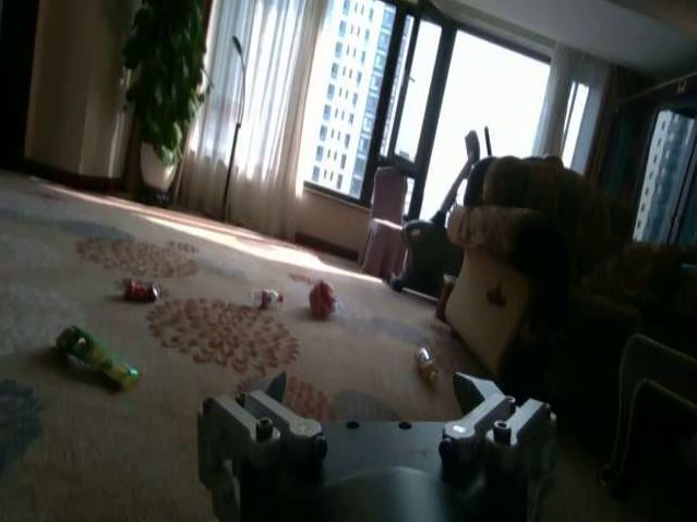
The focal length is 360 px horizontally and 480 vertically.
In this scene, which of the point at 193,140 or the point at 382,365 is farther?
the point at 193,140

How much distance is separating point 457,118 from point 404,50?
2.825 ft

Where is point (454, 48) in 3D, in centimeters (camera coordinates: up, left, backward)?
(187.4, -123.8, -415.1)

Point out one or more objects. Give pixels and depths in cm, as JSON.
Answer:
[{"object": "red-white wad", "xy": [323, 299], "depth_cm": 187.6}, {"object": "green packet", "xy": [98, 359], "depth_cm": 91.8}]

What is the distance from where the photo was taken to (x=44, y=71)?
2.869 meters

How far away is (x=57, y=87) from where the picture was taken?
2885 mm

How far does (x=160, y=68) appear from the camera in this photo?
304.0 cm

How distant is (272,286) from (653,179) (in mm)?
3808

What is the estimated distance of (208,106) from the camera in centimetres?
386.3

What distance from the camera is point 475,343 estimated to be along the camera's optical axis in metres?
1.934

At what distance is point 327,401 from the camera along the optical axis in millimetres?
1129

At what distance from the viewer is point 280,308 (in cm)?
179.4

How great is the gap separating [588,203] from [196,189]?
11.915 ft

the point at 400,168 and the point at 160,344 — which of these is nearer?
the point at 160,344

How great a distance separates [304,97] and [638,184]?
3.537 meters

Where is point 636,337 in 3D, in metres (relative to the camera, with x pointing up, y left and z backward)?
(-0.191, -0.960, -1.165)

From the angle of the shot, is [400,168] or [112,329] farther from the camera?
[400,168]

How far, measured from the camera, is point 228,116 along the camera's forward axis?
3.871m
